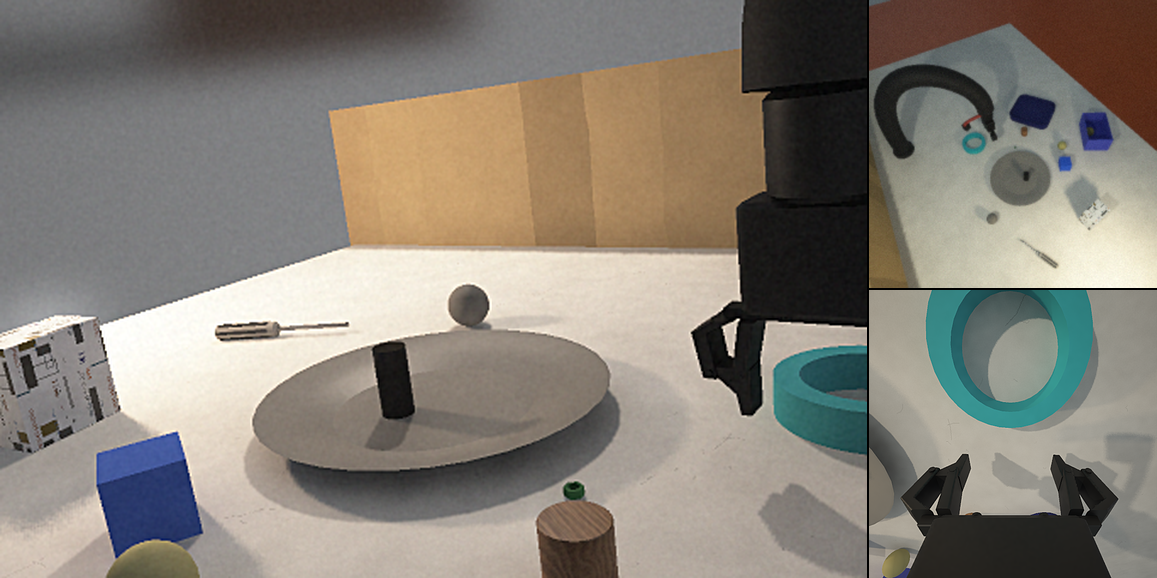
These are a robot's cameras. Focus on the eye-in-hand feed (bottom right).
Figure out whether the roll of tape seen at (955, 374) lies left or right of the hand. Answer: left
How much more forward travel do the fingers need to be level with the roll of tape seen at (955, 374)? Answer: 0.3 in
